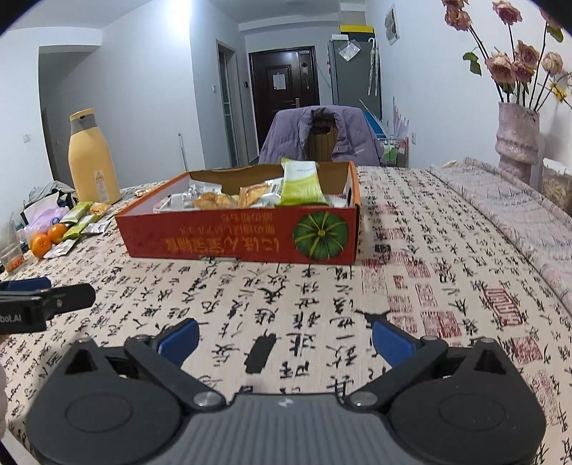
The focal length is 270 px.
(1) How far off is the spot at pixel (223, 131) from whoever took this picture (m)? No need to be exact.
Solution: 3.19 metres
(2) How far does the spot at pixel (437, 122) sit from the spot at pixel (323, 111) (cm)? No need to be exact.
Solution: 71 centimetres
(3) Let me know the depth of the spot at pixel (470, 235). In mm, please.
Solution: 330 millimetres
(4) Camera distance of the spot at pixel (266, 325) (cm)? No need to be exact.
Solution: 23 centimetres
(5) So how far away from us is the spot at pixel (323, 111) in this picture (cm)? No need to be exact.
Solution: 110 centimetres
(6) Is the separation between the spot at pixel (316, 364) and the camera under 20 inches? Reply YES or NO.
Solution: YES
